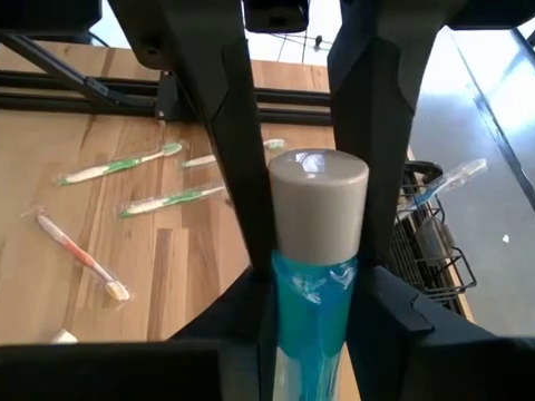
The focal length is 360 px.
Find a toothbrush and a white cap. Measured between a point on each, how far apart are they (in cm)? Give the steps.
Toothbrush: pixel (118, 291), depth ≈ 45.6 cm
White cap: pixel (319, 176), depth ≈ 7.5 cm
Offset across the image ≈ 24.2 cm
Depth offset = 45.6 − 7.5 = 38.1 cm
Distance = √(offset across the image² + depth offset²) = √(24.2² + 38.1²) = 45.1 cm
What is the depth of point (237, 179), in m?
0.083
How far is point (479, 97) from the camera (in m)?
2.369
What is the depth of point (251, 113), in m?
0.082
